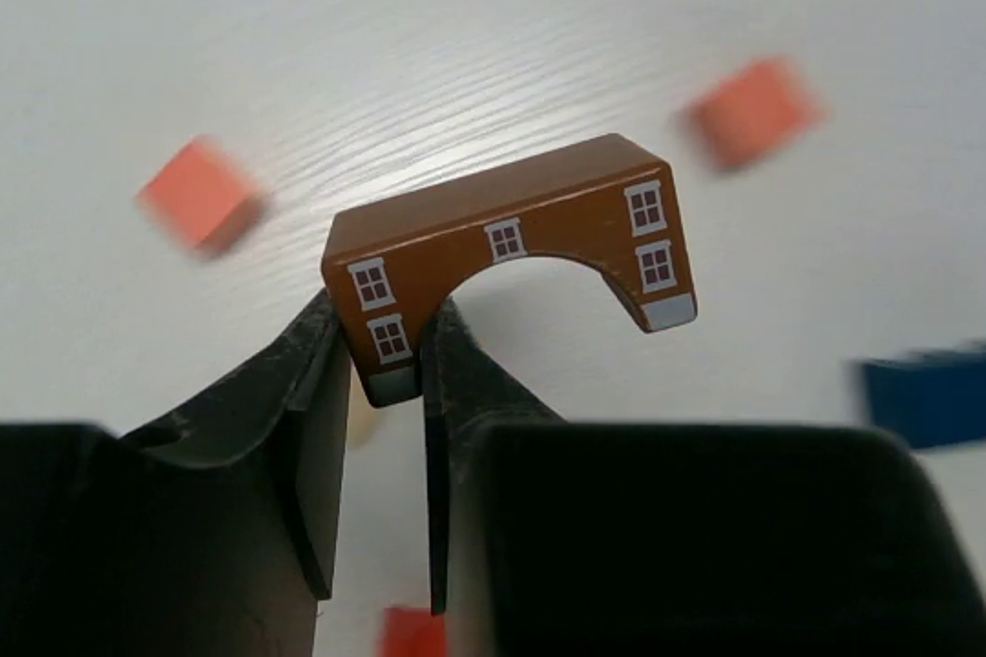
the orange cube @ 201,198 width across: 0.035 m.
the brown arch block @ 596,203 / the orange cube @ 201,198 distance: 0.166 m.
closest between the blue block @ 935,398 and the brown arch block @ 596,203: The brown arch block.
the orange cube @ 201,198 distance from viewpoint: 0.247 m.
